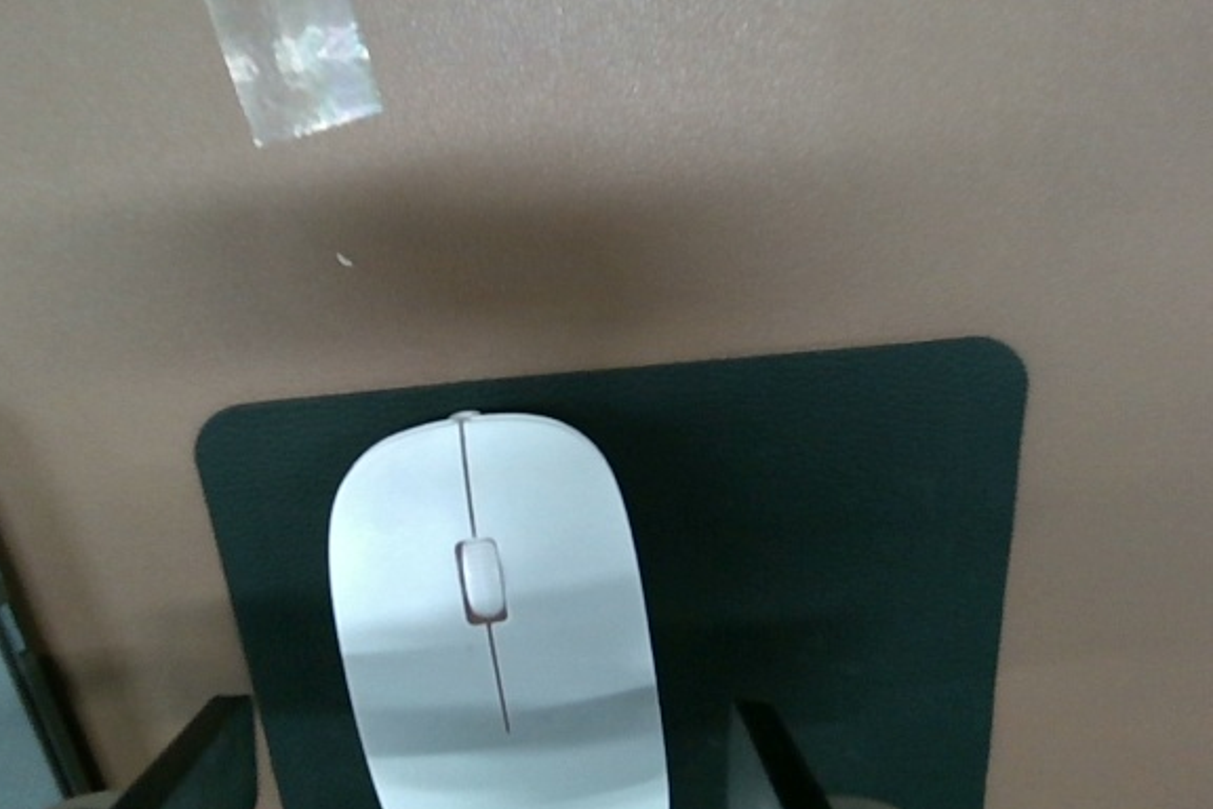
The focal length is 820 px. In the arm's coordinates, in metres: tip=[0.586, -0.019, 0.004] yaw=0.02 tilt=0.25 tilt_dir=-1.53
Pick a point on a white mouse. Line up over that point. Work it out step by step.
White mouse: pixel (498, 647)
Spot straight below the gripper: (494, 720)
Gap right in the image ≈ 0.001 m
Gap up in the image ≈ 0.021 m
Image right, in the arm's axes = (cos(yaw), sin(yaw)) = (cos(0.02), sin(0.02)) = (1.000, 0.020)
Image up, in the arm's axes = (-sin(yaw), cos(yaw)) = (-0.020, 1.000)
Move = gap right × image right + gap up × image up = 0.001 × (1.000, 0.020) + 0.021 × (-0.020, 1.000) = (0.001, 0.021) m
Goal = tip + move = (0.586, -0.019) + (0.001, 0.021) = (0.587, 0.002) m
Distance to move = √(0.001² + 0.021²) = 0.021 m
Lined up to begin with (within 0.02 m)? 0.021 ≥ 0.02, so no
